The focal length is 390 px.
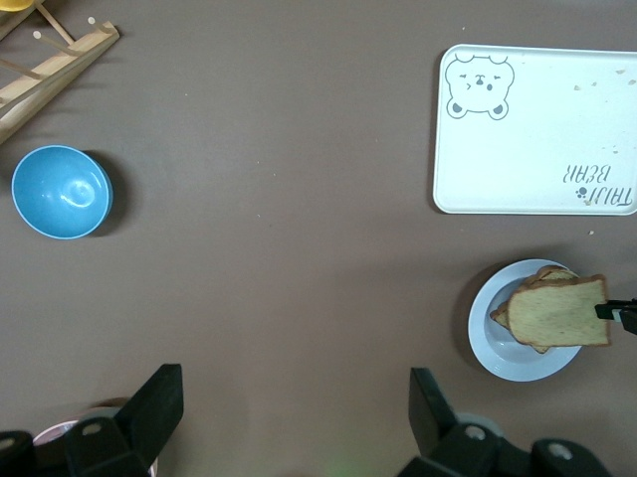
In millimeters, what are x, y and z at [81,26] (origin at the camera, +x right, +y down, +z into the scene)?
(-357, -322, 568)

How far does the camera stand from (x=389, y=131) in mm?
624

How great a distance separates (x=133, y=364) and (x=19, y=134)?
1.323 feet

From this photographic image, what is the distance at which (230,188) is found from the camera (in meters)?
0.62

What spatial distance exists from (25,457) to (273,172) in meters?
0.55

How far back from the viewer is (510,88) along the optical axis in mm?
626

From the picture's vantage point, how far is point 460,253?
665 millimetres

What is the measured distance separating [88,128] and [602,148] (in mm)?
841

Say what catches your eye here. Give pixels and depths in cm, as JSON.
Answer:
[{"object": "plate", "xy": [488, 339], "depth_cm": 66.8}]

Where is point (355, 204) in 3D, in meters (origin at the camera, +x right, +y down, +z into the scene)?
(0.056, -0.064, 0.638)

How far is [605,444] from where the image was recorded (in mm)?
744

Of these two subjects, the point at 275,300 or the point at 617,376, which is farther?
the point at 617,376

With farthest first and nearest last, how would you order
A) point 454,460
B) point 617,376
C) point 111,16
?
point 617,376 > point 111,16 > point 454,460

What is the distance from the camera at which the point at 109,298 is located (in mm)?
630

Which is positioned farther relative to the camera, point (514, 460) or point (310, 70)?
point (310, 70)

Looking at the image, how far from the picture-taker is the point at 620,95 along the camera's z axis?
0.64 metres

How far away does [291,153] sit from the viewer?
0.62 m

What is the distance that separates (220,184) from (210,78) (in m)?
0.16
